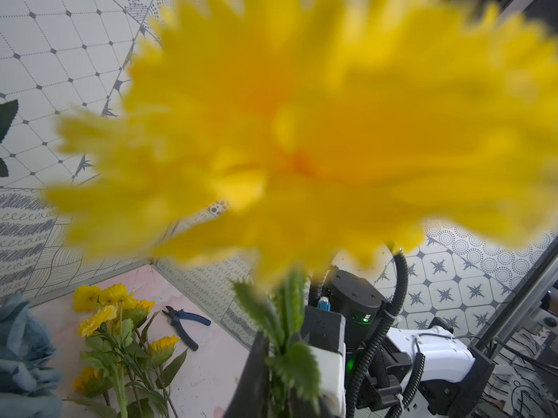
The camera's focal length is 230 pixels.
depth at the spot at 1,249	43.3 centimeters.
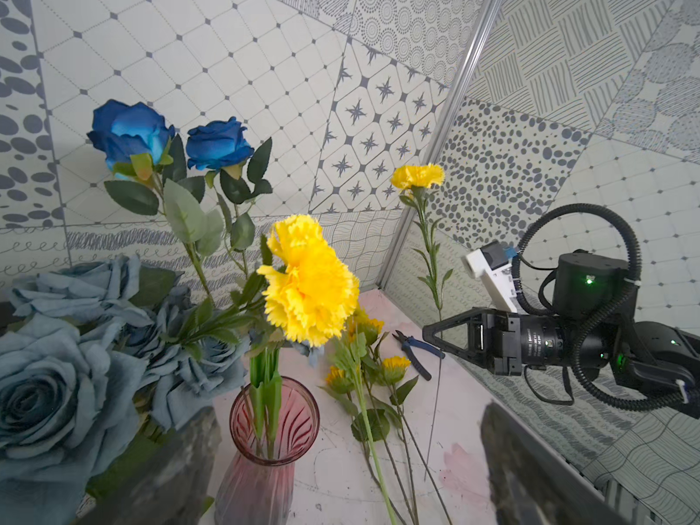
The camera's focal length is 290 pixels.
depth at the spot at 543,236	69.1 centimeters.
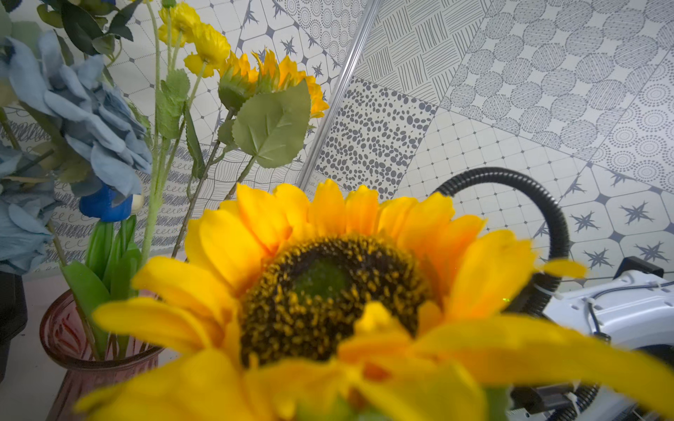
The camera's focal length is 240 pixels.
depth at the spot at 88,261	20.9 centimeters.
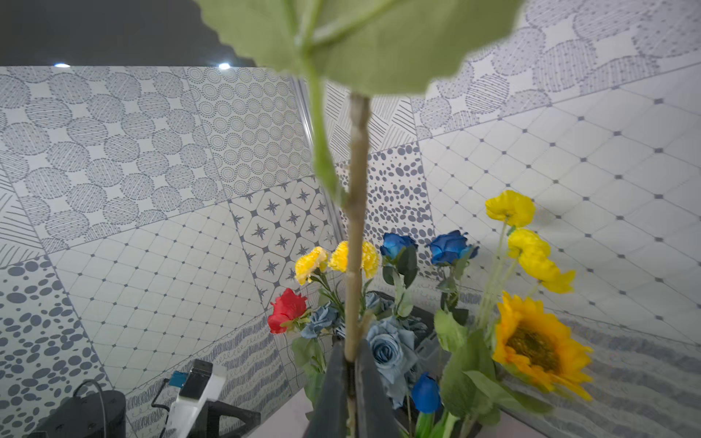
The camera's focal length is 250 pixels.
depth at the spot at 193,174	64.1 centimeters.
